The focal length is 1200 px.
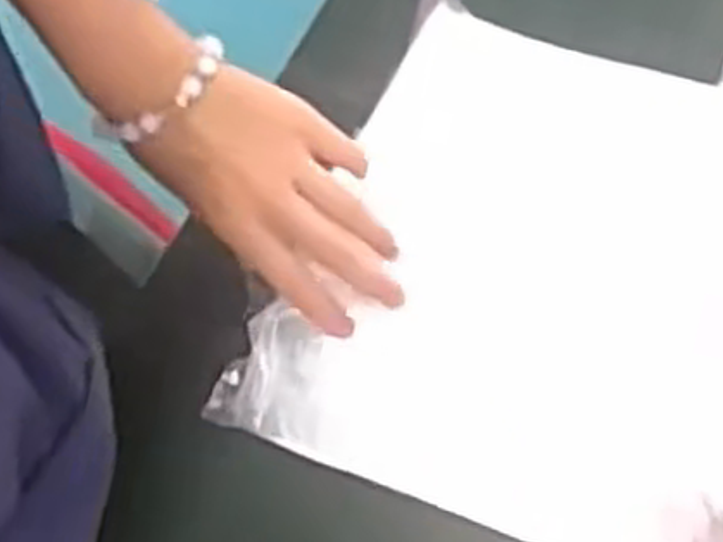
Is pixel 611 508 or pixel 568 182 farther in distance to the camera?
pixel 568 182

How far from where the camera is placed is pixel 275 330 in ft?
2.018

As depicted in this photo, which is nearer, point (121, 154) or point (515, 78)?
point (121, 154)

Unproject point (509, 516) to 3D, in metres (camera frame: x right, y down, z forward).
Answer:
(0.071, 0.118, 0.571)

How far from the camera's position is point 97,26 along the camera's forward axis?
0.511 meters

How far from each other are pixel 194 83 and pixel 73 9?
0.061m

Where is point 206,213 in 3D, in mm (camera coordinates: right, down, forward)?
(-69, -26, 559)

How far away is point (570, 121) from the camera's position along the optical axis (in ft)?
2.099

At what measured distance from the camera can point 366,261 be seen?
0.590 meters

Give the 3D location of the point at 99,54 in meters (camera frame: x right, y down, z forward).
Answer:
(-0.107, -0.089, 0.522)

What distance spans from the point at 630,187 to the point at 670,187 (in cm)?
2.1

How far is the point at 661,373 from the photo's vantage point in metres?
0.580

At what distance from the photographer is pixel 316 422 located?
0.606m

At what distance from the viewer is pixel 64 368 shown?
506 millimetres

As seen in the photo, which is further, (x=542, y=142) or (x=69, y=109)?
(x=542, y=142)

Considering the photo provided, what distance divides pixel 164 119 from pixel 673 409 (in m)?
0.272

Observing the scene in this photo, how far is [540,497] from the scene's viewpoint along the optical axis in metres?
0.572

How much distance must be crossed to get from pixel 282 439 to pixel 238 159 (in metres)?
0.144

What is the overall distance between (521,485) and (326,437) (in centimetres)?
10.0

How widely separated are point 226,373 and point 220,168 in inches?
4.74

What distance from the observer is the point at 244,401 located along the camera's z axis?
61.5 cm
